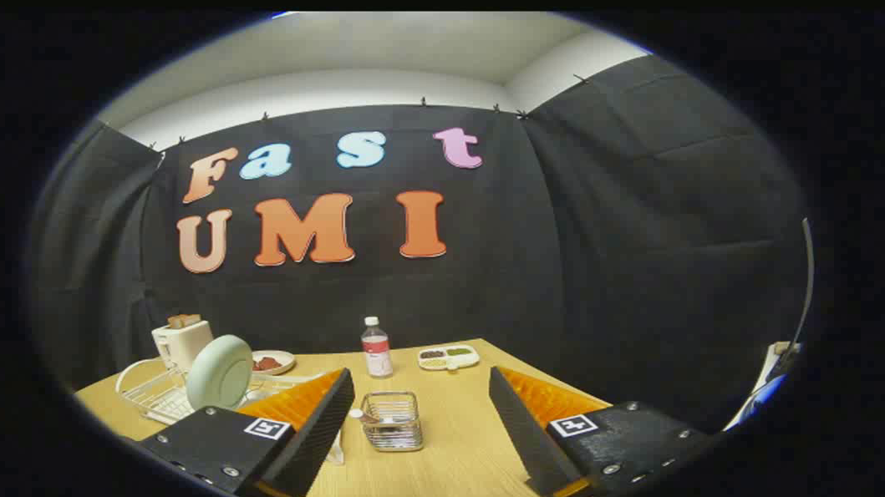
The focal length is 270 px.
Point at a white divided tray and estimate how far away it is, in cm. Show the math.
Pixel: (449, 362)
Edge pixels: (417, 360), (479, 355)
Span in the image = √((479 − 417)² + (360 − 355)²) = 62 px
Physical span ≈ 17.0 cm
Depth = focal length × physical span ÷ span in the image = 270 × 17.0 ÷ 62 = 74.0 cm
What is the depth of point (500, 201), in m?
0.895
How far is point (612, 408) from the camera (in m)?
0.069
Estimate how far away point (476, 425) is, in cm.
40.3
